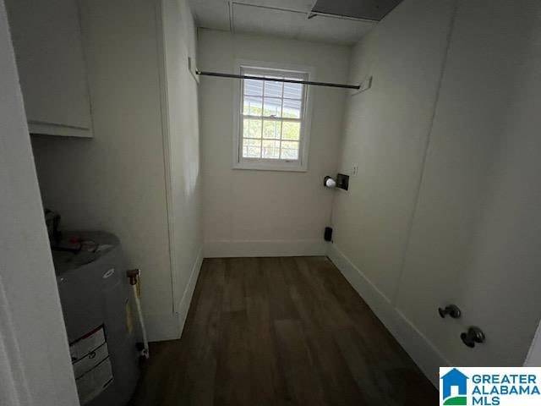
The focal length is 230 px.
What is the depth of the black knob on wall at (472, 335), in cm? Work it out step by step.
Endpoints: (463, 343), (482, 330)
Real span ≈ 11.6 cm
Span in pixels = √((482 − 463)² + (343 − 330)²) = 23 px
Distance = focal length × real span / span in pixels = 230 × 11.6 / 23 = 116.0 cm
